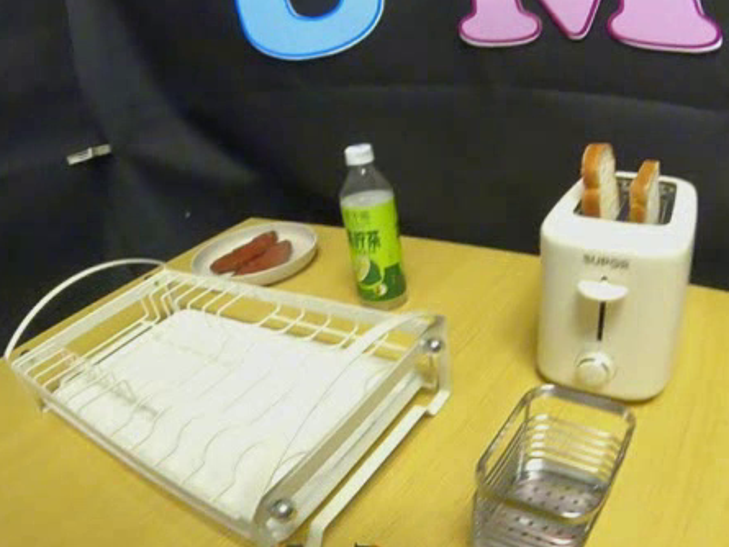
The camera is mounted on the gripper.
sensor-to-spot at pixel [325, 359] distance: 52 cm
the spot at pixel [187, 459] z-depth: 40 cm
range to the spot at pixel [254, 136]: 94 cm
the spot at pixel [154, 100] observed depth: 100 cm
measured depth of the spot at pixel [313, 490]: 34 cm
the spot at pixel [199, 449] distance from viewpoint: 41 cm
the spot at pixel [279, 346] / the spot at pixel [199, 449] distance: 17 cm
